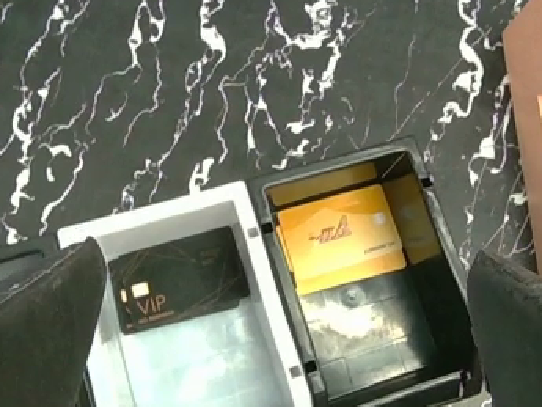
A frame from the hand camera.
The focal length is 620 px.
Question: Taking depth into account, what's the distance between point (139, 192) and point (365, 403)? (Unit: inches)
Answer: Best guess: 8.8 inches.

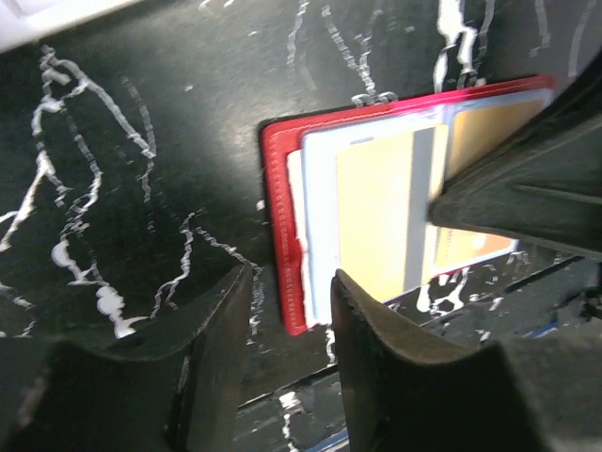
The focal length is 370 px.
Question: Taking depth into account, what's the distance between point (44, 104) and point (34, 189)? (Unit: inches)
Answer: Best guess: 1.1 inches.

